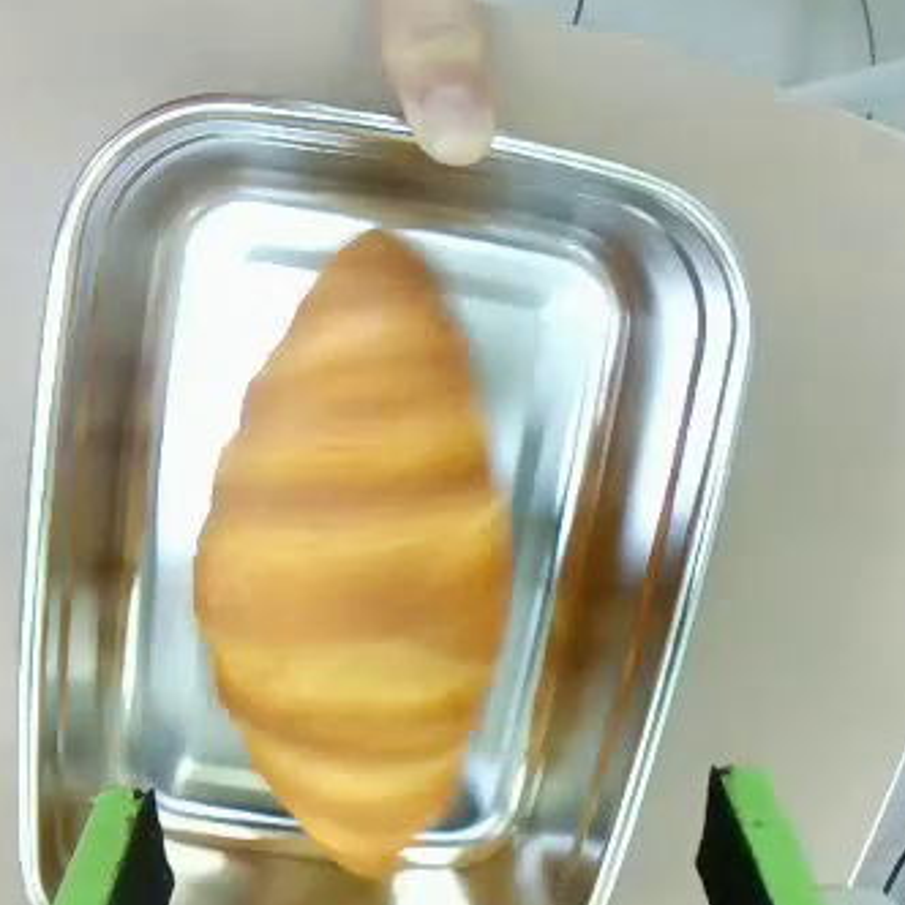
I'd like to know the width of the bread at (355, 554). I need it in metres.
0.06 metres
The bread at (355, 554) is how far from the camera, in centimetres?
18 centimetres
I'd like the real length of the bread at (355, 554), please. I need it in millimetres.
119 millimetres
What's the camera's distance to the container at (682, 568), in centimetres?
18 centimetres
